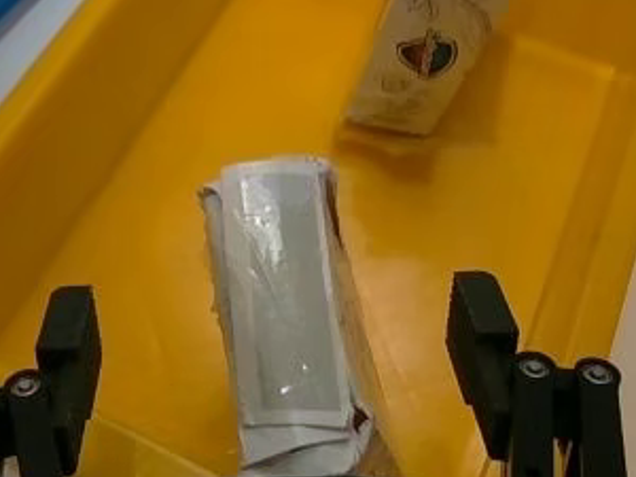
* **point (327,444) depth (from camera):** 0.157 m
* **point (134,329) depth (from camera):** 0.280 m
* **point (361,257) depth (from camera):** 0.296 m
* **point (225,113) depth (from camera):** 0.321 m
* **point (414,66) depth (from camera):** 0.276 m
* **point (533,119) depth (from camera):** 0.326 m
